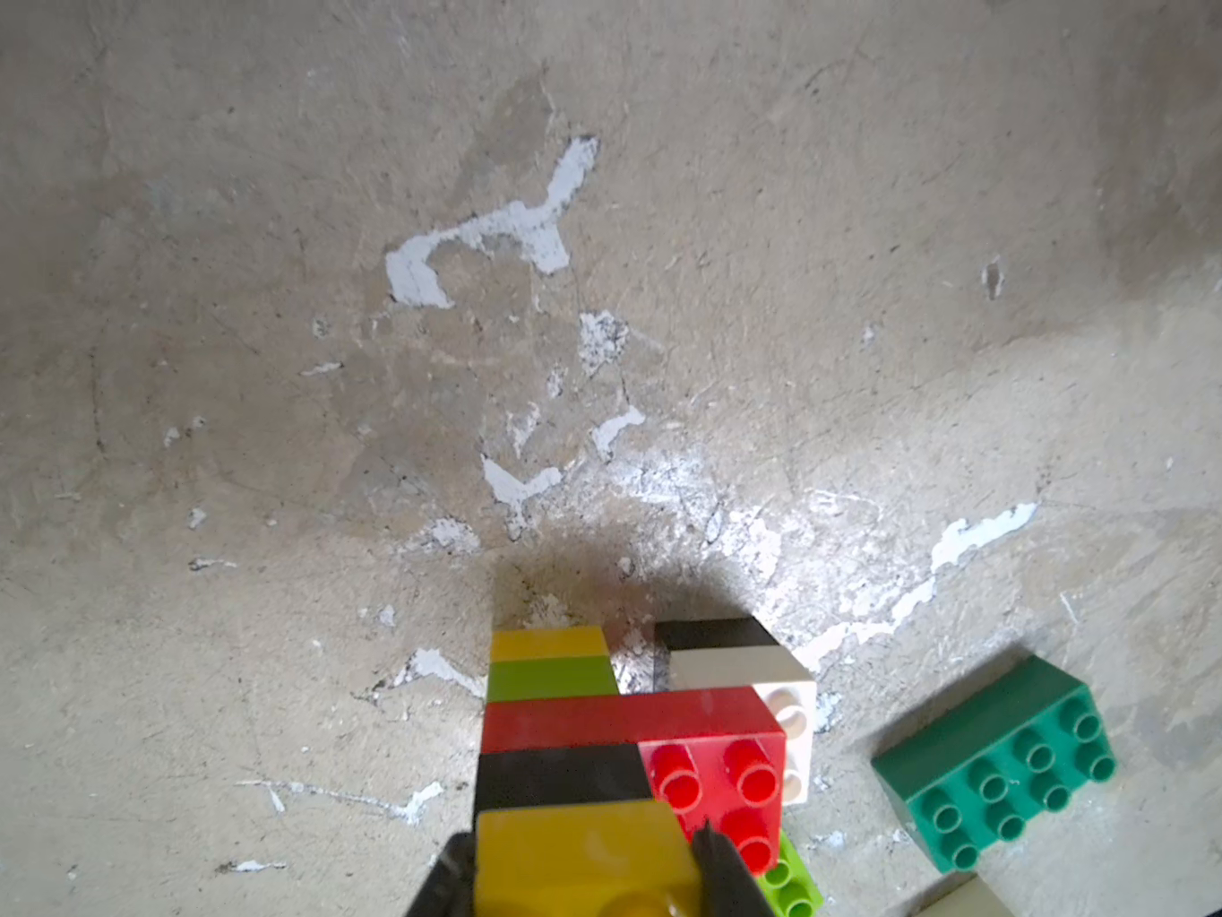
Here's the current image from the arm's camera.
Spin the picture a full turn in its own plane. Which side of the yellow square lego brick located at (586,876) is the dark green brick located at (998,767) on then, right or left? right
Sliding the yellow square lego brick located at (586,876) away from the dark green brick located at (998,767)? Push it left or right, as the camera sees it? left
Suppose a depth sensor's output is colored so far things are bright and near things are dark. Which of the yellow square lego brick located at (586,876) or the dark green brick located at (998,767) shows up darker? the yellow square lego brick
